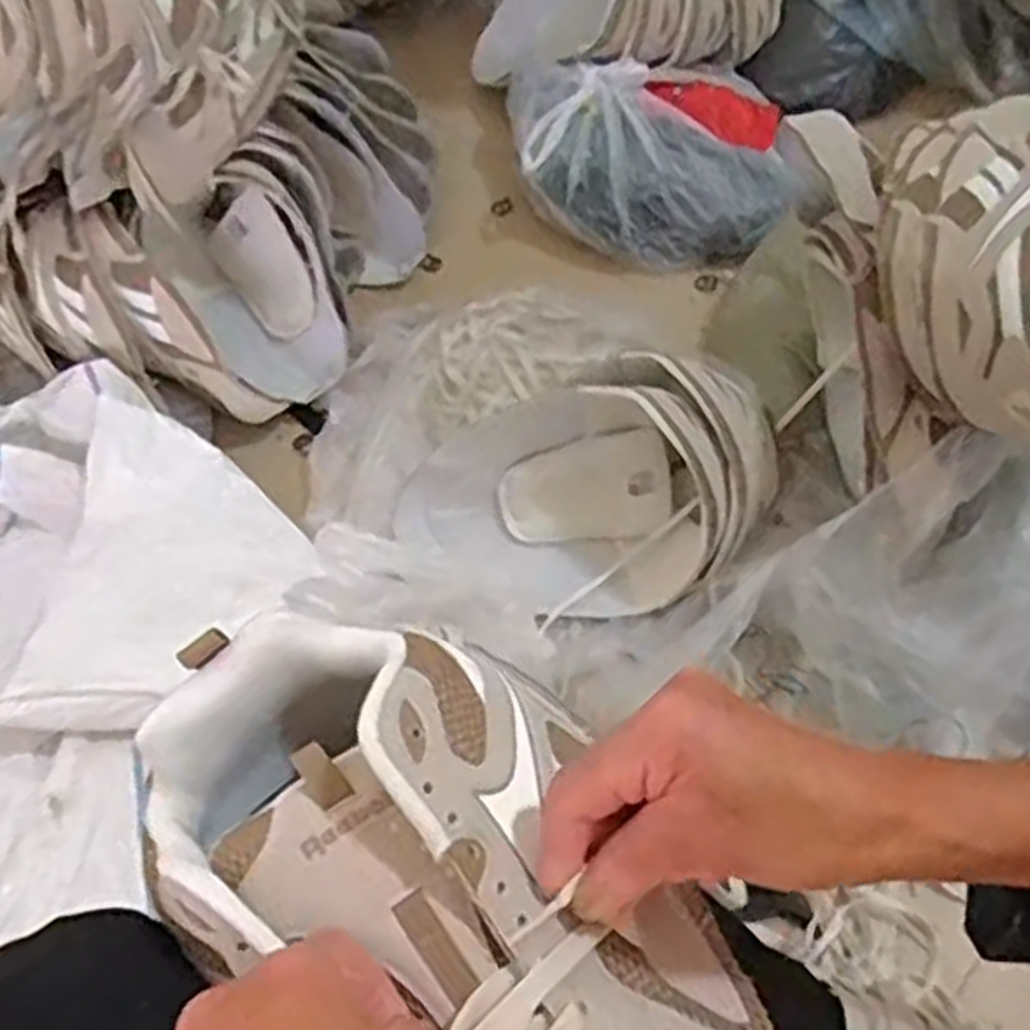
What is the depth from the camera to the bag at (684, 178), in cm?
95.9
